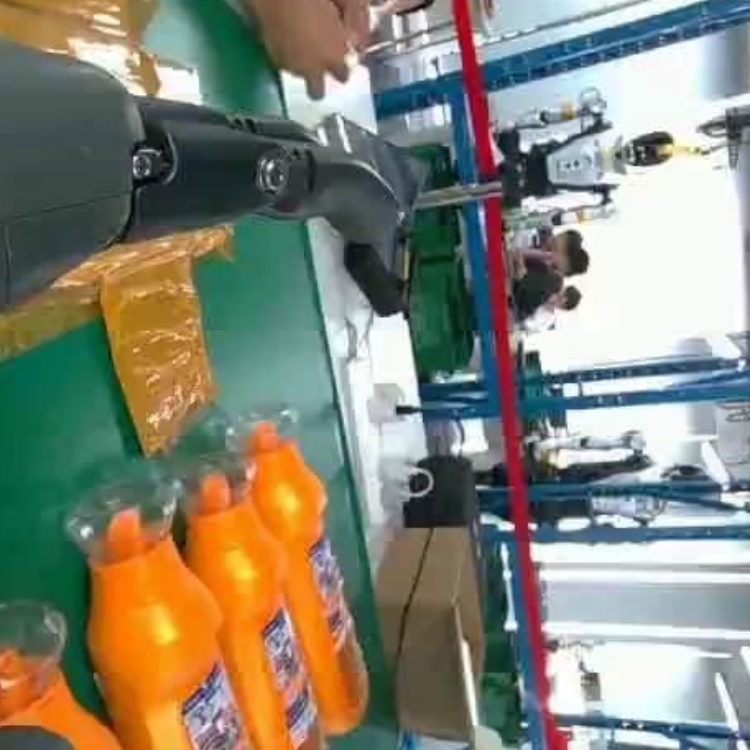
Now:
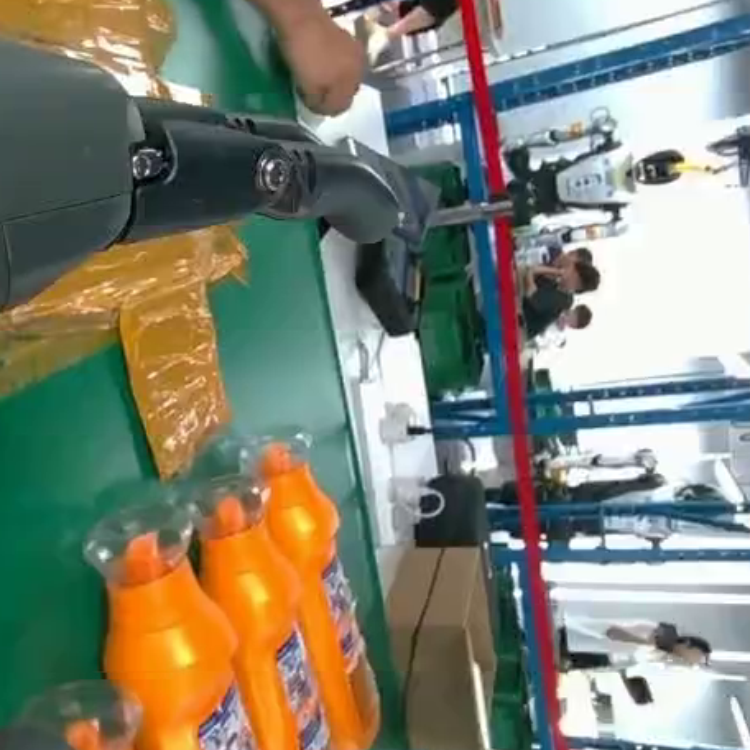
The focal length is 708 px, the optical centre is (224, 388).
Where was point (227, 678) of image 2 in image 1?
[212, 655]
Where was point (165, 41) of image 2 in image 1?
[147, 10]
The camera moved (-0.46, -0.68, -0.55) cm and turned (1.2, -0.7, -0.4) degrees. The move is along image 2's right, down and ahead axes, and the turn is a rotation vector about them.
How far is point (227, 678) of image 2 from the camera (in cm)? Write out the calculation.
In image 1: (212, 655)
Lens distortion: small
With the camera's turn undone = (212, 655) rotated by (-1.2, 0.7, 0.4) degrees = (219, 672)
Disparity in x = 219 - 227 = -8 px, too small to triangulate
Depth by eye: about 39.4 cm
